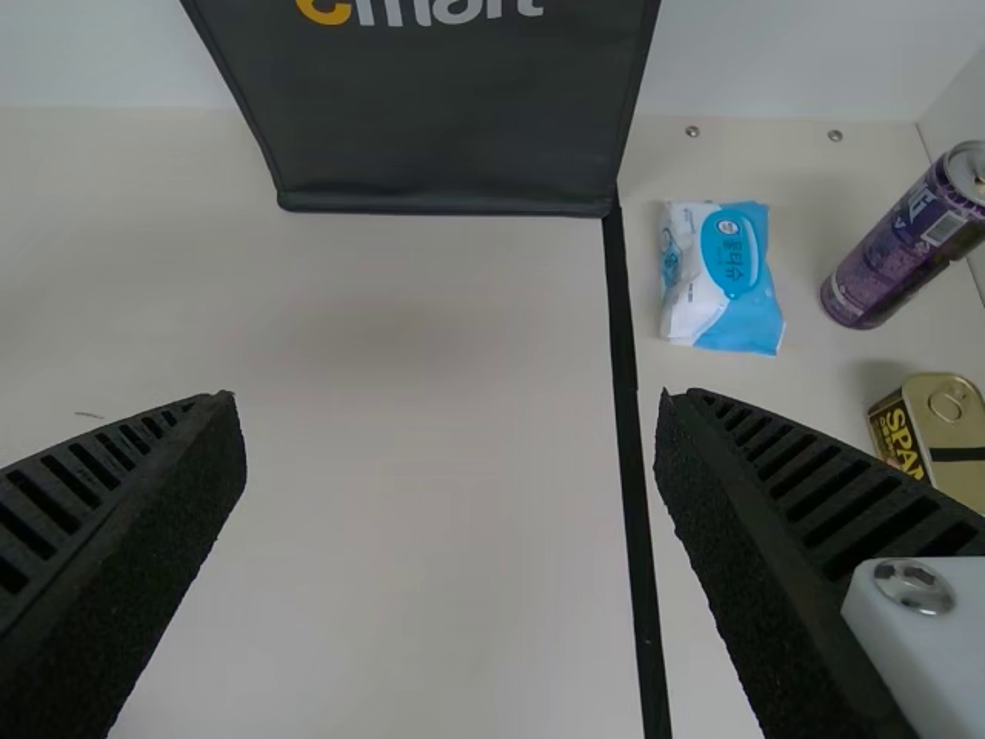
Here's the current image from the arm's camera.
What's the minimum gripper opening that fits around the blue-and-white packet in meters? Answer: 0.088m
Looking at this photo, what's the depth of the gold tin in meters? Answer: 0.413m
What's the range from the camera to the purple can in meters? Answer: 0.412m
